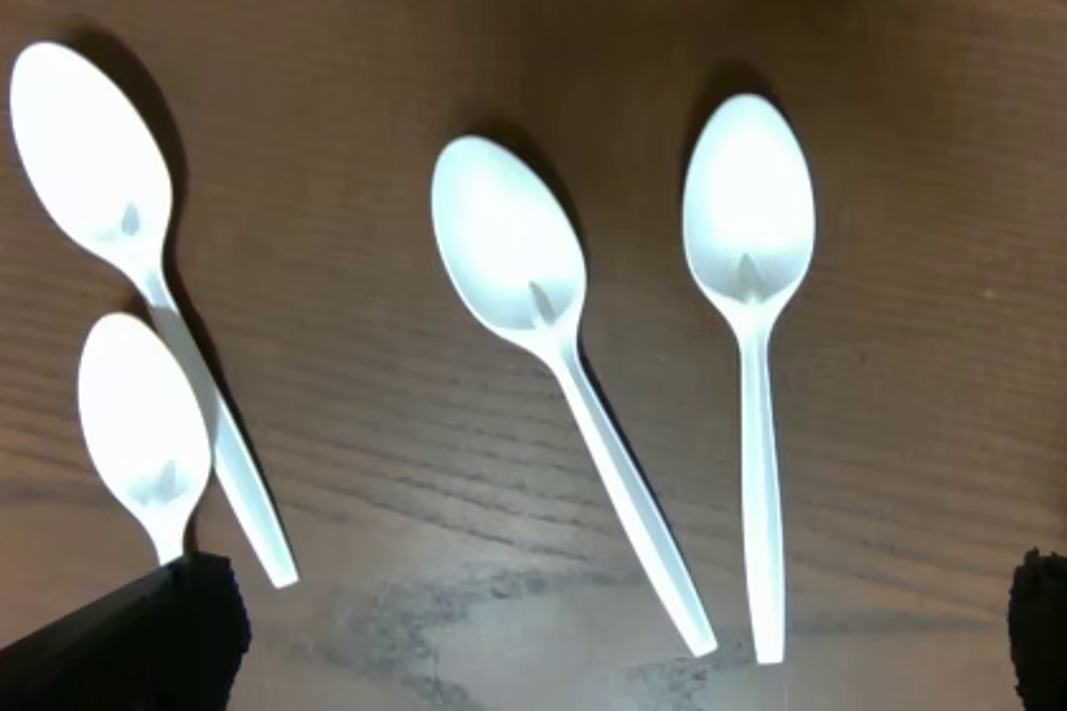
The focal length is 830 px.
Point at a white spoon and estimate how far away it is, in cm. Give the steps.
Pixel: (138, 405)
Edges: (93, 453), (201, 417)
Size in the image = sqrt((201 - 93)^2 + (453 - 417)^2) = 114 px
Physical size: about 3.4 cm
Distance from the camera = focal length * physical size / size in the image = 830 * 3.4 / 114 = 24.8 cm
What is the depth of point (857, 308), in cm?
24.5
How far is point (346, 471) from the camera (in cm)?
24.7
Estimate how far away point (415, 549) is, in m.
0.25
